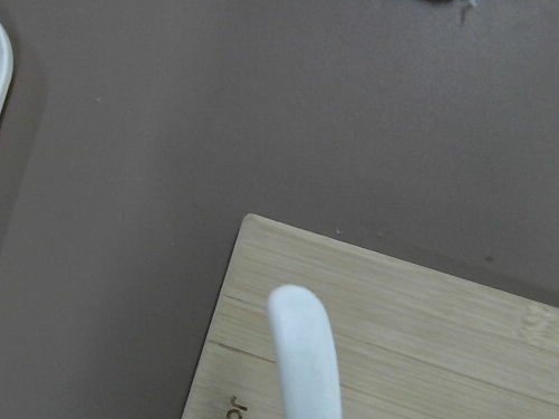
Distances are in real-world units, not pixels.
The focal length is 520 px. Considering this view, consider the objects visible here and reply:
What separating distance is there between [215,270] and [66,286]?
80 millimetres

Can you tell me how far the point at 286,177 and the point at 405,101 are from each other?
2.82 inches

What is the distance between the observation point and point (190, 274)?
26.6cm

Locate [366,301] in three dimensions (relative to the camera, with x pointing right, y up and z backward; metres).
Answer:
(0.041, -0.043, -0.244)

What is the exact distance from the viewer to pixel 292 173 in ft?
0.867

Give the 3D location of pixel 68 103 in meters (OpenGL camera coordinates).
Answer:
(-0.112, 0.056, -0.272)

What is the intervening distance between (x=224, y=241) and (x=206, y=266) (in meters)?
0.016

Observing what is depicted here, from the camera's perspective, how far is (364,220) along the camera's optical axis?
10.30 inches

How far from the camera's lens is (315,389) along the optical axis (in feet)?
0.443

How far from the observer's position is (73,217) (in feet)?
0.888

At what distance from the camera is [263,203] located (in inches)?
10.43

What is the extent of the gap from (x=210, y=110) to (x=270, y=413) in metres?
0.153

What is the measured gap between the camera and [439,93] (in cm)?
26.1

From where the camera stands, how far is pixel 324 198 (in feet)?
0.863

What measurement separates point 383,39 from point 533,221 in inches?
4.63

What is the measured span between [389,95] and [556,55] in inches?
3.30

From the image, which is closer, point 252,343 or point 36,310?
point 252,343

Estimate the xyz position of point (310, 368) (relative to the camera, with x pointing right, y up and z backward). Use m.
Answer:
(0.008, -0.042, -0.136)

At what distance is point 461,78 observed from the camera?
0.260 meters
